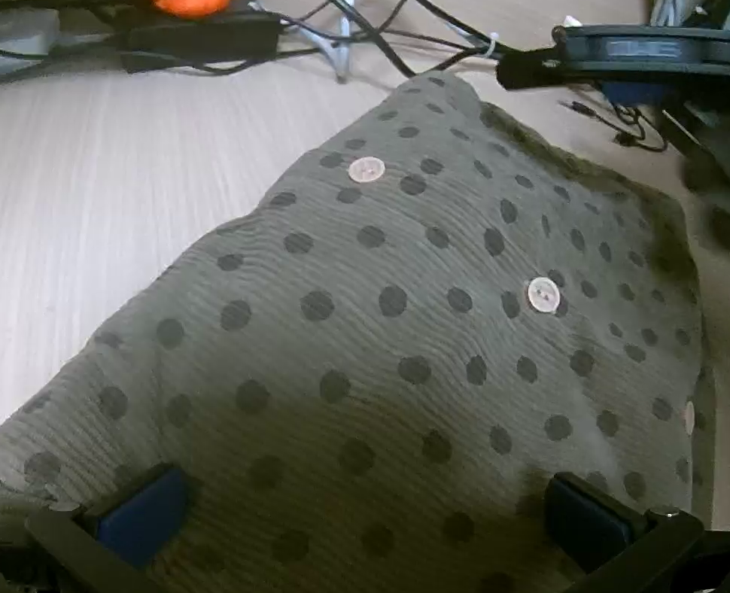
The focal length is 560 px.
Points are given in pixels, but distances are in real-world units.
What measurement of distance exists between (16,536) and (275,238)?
125mm

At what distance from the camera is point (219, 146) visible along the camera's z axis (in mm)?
285

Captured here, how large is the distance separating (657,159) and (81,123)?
0.442m

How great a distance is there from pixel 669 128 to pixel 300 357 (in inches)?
19.11

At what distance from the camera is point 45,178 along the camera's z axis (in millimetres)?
239

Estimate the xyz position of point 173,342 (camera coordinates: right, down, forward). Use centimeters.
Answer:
(-5.4, 1.2, 15.2)

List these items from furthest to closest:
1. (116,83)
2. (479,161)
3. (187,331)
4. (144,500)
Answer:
(116,83)
(479,161)
(187,331)
(144,500)

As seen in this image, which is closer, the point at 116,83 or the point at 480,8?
the point at 116,83

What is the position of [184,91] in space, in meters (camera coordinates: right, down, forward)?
(-0.111, -0.129, 0.321)

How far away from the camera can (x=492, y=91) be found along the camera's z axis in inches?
16.70

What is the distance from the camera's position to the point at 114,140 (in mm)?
272

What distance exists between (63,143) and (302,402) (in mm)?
212

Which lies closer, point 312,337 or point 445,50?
point 312,337

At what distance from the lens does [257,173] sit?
27.5cm

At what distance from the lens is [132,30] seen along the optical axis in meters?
0.313

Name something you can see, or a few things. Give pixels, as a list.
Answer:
- dotted olive shirt (383,324)

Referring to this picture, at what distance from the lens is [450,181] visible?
21.8 centimetres

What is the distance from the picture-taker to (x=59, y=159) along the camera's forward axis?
25.1cm
